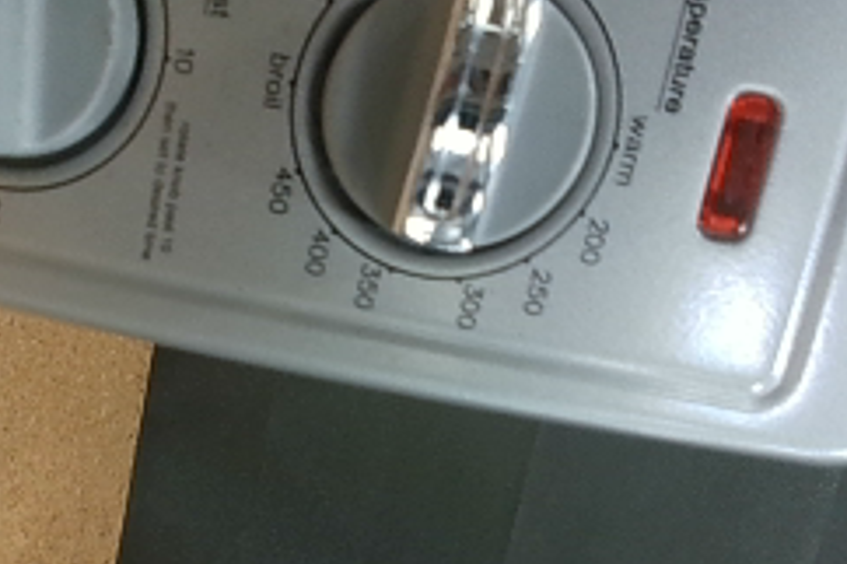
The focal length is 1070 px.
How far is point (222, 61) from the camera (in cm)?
14.4
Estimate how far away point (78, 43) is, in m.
0.142
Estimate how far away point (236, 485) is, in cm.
53.7
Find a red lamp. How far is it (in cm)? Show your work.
Pixel: (743, 166)
Endpoints: (719, 241), (761, 92)
Apparent size = sqrt((761 - 719)**2 + (241 - 92)**2) = 155 px
Physical size ~ 2.0 cm
Distance from the camera = focal length * physical size / apparent size = 1070 * 2.0 / 155 = 13.8 cm
